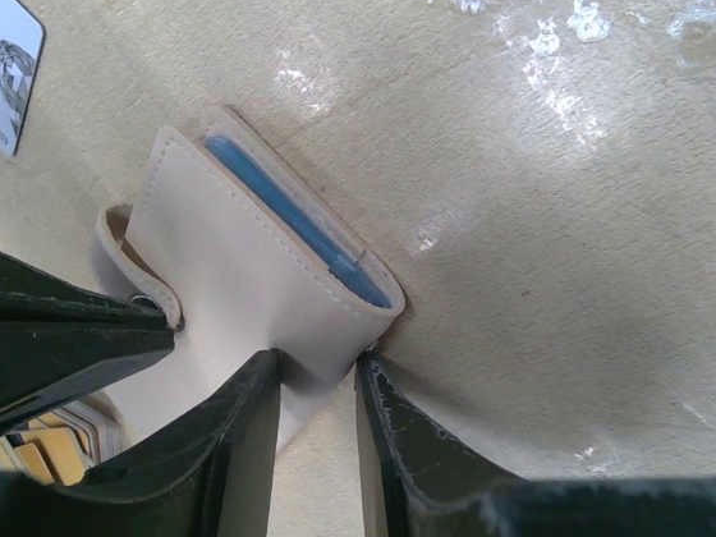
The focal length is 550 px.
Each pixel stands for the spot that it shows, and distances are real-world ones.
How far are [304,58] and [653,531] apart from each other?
4.97 inches

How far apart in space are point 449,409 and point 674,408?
5.1cm

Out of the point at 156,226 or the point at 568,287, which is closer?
the point at 568,287

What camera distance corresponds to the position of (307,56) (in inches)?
5.28

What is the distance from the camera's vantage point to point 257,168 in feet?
0.467

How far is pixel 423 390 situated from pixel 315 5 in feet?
0.325

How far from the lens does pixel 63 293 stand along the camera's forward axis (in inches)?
5.21

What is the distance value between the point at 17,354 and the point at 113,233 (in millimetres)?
59

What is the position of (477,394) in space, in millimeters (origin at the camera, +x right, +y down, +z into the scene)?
(30, 32, 138)

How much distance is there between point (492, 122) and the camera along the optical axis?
0.388ft

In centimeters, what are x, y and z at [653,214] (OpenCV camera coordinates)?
(5.8, -1.1, 10.9)

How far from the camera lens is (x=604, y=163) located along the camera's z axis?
110 mm

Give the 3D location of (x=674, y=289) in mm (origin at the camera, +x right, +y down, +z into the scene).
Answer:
(63, 4, 111)

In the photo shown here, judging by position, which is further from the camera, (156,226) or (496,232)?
(156,226)

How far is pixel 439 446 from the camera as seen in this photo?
8.4 centimetres

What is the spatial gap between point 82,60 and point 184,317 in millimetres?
88

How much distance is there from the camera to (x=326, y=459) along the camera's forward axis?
16.8 cm

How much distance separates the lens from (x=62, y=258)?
20.4cm

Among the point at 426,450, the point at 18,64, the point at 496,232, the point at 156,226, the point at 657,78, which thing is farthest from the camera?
the point at 18,64

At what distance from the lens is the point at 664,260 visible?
0.110 meters

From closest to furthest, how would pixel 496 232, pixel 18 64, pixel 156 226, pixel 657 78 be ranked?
pixel 657 78, pixel 496 232, pixel 156 226, pixel 18 64

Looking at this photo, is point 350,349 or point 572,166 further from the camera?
point 350,349

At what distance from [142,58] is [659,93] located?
0.134m
